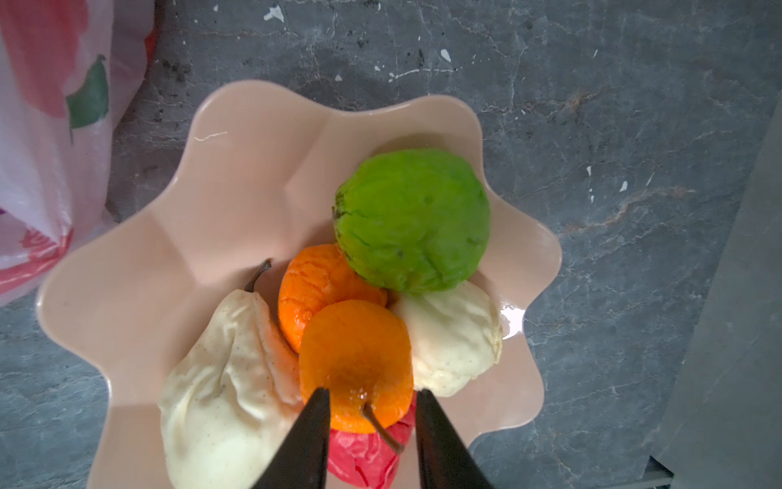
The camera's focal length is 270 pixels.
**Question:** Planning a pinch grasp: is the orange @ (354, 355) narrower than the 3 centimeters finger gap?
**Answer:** nope

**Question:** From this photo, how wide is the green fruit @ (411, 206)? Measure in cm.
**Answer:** 6.8 centimeters

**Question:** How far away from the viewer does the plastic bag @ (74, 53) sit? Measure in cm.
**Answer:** 9.5 centimeters

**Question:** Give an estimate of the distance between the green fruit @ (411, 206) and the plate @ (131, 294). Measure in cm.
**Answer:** 12.7 centimeters

